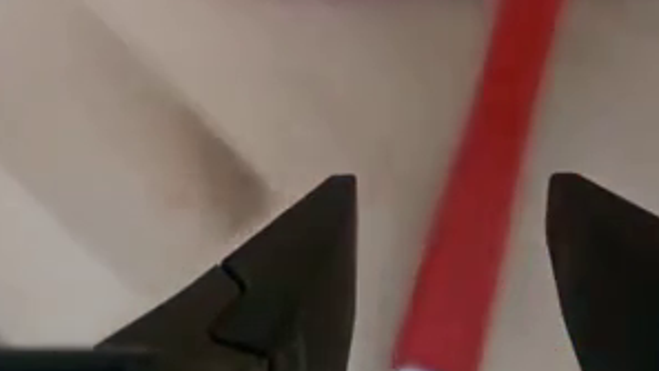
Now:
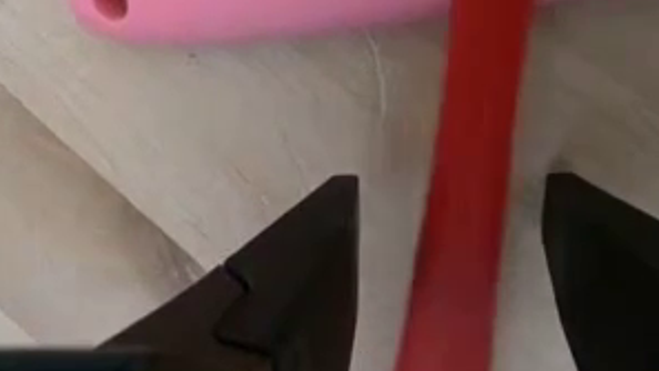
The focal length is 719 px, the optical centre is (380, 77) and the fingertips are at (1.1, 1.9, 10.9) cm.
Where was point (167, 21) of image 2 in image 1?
out of view
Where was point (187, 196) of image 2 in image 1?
[267, 129]
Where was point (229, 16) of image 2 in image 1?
out of view
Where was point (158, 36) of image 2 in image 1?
out of view
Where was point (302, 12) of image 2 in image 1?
out of view
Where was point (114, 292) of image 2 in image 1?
[181, 215]
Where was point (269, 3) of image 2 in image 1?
out of view
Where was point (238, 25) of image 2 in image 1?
out of view
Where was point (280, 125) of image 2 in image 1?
[358, 71]
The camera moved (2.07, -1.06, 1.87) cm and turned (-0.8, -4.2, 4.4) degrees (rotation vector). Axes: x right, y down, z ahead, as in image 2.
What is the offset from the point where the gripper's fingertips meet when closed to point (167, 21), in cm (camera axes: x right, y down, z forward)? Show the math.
Match in image 1: out of view, so can't triangulate
Depth ≈ 9.7 cm
Right of the camera = (x − centre x) × depth ÷ focal length = (167 − 380) × 9.7 ÷ 719 = -2.9 cm
Down from the camera = (y − centre y) × depth ÷ focal length = (21 − 77) × 9.7 ÷ 719 = -0.8 cm
Offset = (right, down, depth) − fingertips = (-2.9, -0.8, 9.7) − (1.1, 1.9, 10.9) = (-4.0, -2.7, -1.2) cm
Would the fingertips close on that exact spot? no
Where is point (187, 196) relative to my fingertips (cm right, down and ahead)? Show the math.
Match in image 1: (267, 129)
Lens distortion: small
Without the rotation = (267, 129) rotated by (0.8, 4.2, -4.4) degrees = (324, 125)
Disparity in x = 324 − 187 = 137 px
Pixels from centre = 324 − 380 = -56 px
Depth = (focal length × move right − pixels from centre × move ahead) ÷ disparity = (719 × 2.07 − (-56) × 1.87) ÷ 137 = (1488.33 − (-104.72)) ÷ 137 = 1593.05 ÷ 137 = 11.6 cm
Right of the camera = (x − centre x) × depth ÷ focal length = (187 − 380) × 11.6 ÷ 719 = -3.1 cm
Down from the camera = (y − centre y) × depth ÷ focal length = (196 − 77) × 11.6 ÷ 719 = 1.9 cm
Offset = (right, down, depth) − fingertips = (-3.1, 1.9, 11.6) − (1.1, 1.9, 10.9) = (-4.2, 0.0, 0.7) cm
Would the fingertips close on that exact spot? maybe
